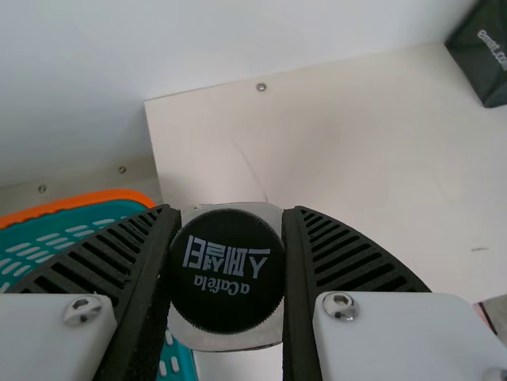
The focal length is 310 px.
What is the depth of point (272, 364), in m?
0.33
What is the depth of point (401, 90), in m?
0.46
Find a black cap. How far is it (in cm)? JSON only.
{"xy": [226, 255], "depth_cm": 9.8}
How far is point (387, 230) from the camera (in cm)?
38.8
